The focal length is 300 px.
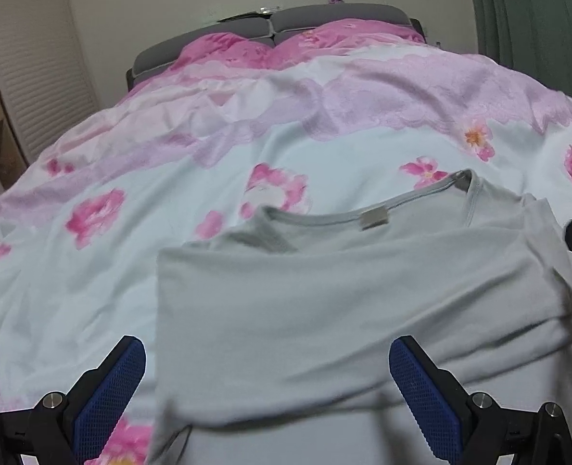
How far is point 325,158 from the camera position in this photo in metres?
0.26

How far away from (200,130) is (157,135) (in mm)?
83

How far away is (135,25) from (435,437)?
238.3 cm

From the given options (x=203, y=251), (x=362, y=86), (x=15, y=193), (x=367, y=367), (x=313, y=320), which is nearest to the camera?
(x=367, y=367)

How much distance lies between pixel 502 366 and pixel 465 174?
151 mm

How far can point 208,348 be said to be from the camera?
157 mm

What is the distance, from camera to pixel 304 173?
0.831 feet

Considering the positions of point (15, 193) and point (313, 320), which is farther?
point (15, 193)

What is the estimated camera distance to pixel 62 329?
7.01 inches

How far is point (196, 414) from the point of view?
0.415 ft

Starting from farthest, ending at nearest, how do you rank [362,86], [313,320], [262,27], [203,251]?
1. [262,27]
2. [362,86]
3. [203,251]
4. [313,320]

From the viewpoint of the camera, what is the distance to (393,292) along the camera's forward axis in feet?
0.54

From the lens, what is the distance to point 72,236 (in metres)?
0.23

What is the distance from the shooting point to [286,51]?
0.91m

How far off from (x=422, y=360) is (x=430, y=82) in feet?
1.07

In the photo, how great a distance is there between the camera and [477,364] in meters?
0.12

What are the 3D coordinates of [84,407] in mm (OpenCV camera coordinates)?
(-54, 46, 55)

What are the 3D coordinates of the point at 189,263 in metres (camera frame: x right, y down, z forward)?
(-0.070, 0.022, 0.206)

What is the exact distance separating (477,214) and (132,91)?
129.5cm

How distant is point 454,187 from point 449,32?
2266mm

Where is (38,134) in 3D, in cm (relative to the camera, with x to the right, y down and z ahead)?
(-139.1, -60.2, 117.9)

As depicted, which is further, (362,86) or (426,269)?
(362,86)
